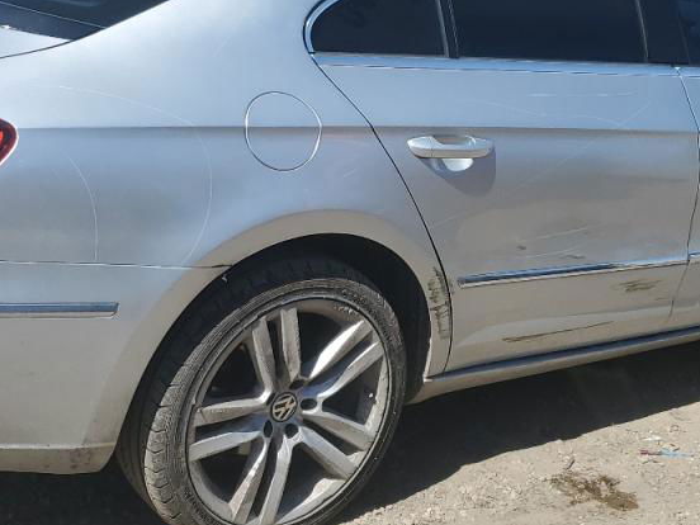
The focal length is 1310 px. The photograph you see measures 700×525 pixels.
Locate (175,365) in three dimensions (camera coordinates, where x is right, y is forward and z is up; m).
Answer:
(-0.39, 2.96, -0.23)

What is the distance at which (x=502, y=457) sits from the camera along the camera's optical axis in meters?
3.98

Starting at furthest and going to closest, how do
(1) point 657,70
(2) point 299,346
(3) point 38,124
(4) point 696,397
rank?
(4) point 696,397 > (1) point 657,70 > (2) point 299,346 > (3) point 38,124

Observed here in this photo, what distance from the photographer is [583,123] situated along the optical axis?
3.56 meters

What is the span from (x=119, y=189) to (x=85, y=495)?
42.9 inches

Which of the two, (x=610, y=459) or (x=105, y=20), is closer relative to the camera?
(x=105, y=20)

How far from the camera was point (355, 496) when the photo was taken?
138 inches

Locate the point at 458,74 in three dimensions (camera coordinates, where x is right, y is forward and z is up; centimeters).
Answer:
(28, 335, 48)

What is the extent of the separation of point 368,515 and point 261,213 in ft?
3.42

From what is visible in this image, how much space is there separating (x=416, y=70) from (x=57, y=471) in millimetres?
1287

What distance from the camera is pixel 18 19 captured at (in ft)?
9.51

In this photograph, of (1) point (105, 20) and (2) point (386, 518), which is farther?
(2) point (386, 518)

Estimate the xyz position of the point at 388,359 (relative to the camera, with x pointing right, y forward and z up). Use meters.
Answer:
(0.10, 3.34, -0.25)

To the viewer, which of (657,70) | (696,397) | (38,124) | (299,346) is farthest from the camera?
(696,397)

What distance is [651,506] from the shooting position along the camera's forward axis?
12.4ft

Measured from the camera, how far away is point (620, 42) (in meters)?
3.76

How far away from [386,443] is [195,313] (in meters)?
0.76

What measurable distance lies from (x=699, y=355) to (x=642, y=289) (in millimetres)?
1189

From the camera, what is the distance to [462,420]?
13.8ft

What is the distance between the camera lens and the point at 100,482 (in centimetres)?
359

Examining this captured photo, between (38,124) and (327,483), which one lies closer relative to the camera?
(38,124)

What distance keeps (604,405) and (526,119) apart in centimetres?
135

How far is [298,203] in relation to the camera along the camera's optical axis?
117 inches
